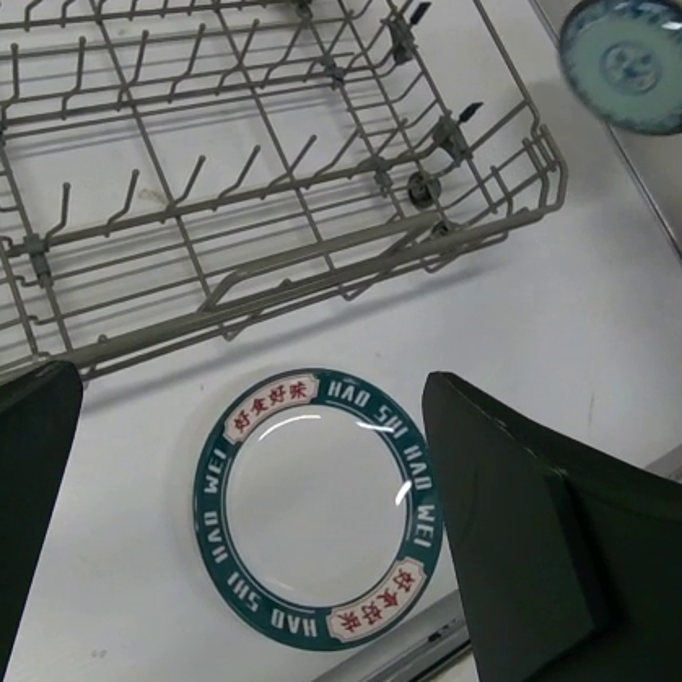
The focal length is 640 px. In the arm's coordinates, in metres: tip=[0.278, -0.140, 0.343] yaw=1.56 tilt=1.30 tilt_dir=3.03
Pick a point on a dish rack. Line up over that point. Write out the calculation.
Dish rack: pixel (51, 135)
Spot straight below the gripper: (104, 507)
Offset right in the image ≈ -0.074 m
Offset up in the image ≈ 0.276 m
Image right, in the arm's axes = (cos(yaw), sin(yaw)) = (cos(1.56), sin(1.56)) = (0.011, 1.000)
Image up, in the arm's axes = (-sin(yaw), cos(yaw)) = (-1.000, 0.011)
Move = offset right × image right + offset up × image up = -0.074 × (0.011, 1.000) + 0.276 × (-1.000, 0.011) = (-0.277, -0.071) m
Target = tip + move = (0.278, -0.140) + (-0.277, -0.071) = (0.001, -0.211) m
Length of the move = √((-0.277)² + (-0.071)²) = 0.286 m
Already lined up (within 0.02 m)? 0.286 ≥ 0.02, so no
